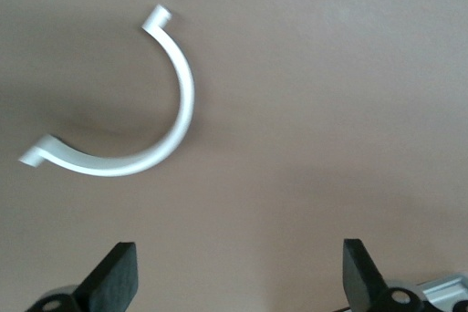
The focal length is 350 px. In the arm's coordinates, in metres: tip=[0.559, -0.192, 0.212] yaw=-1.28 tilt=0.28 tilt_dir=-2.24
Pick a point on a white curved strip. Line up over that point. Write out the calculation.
White curved strip: pixel (51, 150)
Going straight down, the gripper lands at: (219, 113)
Error right in the image ≈ -0.160 m
Error up in the image ≈ -0.020 m
Image right, in the arm's axes = (cos(yaw), sin(yaw)) = (cos(-1.28), sin(-1.28)) = (0.287, -0.958)
Image up, in the arm's axes = (-sin(yaw), cos(yaw)) = (0.958, 0.287)
Move = error right × image right + error up × image up = -0.160 × (0.287, -0.958) + (-0.020) × (0.958, 0.287) = (-0.065, 0.148) m
Goal = tip + move = (0.559, -0.192) + (-0.065, 0.148) = (0.494, -0.044) m
Distance to move = √((-0.065)² + 0.148²) = 0.162 m
Lined up before moving (within 0.02 m)? 0.162 ≥ 0.02, so no
